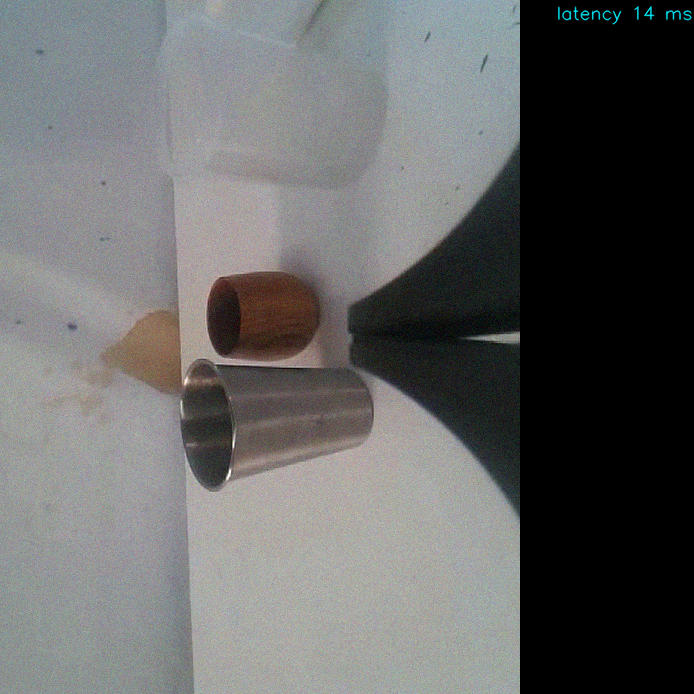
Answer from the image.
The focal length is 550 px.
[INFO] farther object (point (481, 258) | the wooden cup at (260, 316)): the wooden cup at (260, 316)
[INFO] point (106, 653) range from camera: 69.0 centimetres
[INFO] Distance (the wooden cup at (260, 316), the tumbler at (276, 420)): 10.5 centimetres
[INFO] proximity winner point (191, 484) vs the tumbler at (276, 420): the tumbler at (276, 420)
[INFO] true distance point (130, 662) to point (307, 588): 35.4 centimetres
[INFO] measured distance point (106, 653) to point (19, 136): 64.2 centimetres
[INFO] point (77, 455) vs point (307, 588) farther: point (77, 455)
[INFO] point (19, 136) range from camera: 64.5 centimetres
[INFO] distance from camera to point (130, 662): 70.7 centimetres
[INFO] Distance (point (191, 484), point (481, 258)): 68.8 centimetres
